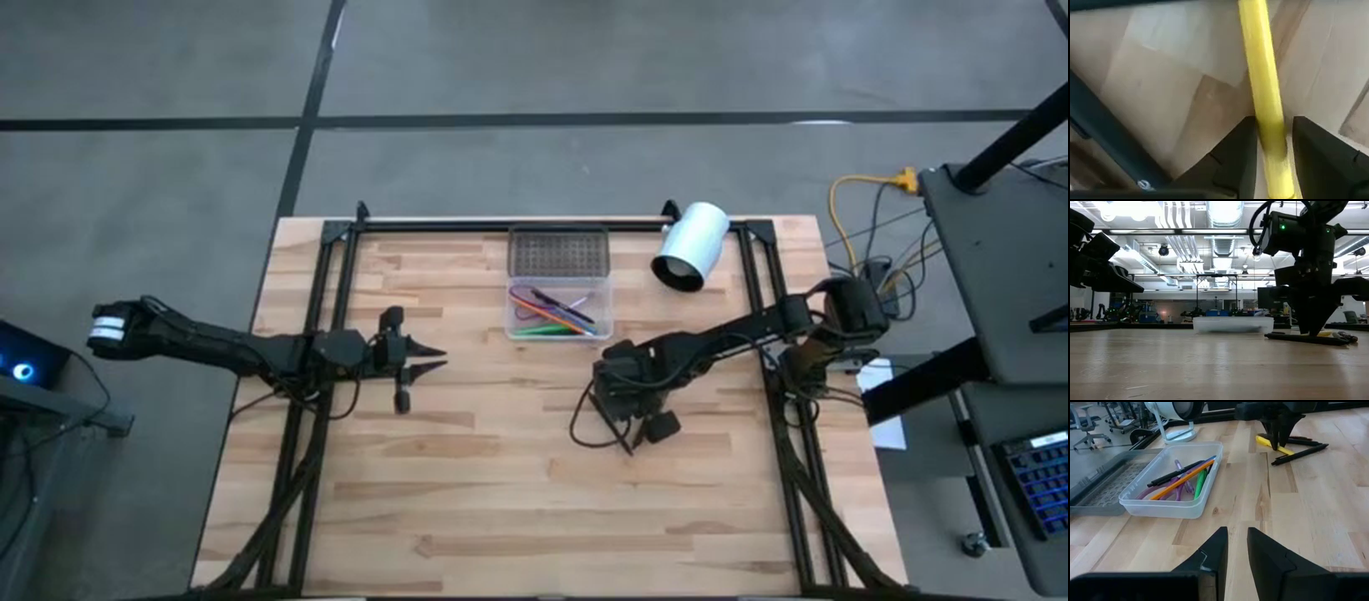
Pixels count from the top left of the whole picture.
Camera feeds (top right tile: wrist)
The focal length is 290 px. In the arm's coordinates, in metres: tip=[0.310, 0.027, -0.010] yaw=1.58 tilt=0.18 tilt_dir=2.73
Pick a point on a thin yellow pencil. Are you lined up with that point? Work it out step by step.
Thin yellow pencil: at (1266, 93)
Going straight down, the gripper lands at: (1281, 132)
Gap right in the picture ≈ -0.007 m
Gap up in the picture ≈ 0.018 m
Picture right, in the arm's axes = (cos(yaw), sin(yaw)) = (cos(1.58), sin(1.58)) = (-0.009, 1.000)
Picture up, in the arm's axes = (-sin(yaw), cos(yaw)) = (-1.000, -0.009)
Move = gap right * picture right + gap up * picture up = -0.007 * (-0.009, 1.000) + 0.018 * (-1.000, -0.009) = (-0.018, -0.007) m
Target = tip + move = (0.310, 0.027) + (-0.018, -0.007) = (0.292, 0.020) m
Distance to move = sqrt((-0.018)^2 + (-0.007)^2) = 0.019 m
Lined up (within 0.02 m)? 0.019 < 0.02, so yes
